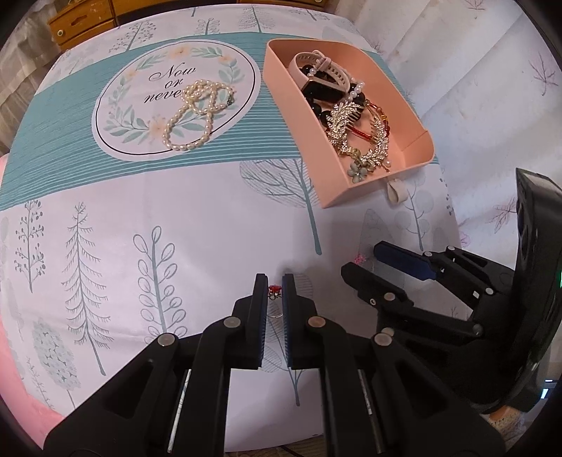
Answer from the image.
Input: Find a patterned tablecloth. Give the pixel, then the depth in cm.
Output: column 158, row 218, 15.4cm
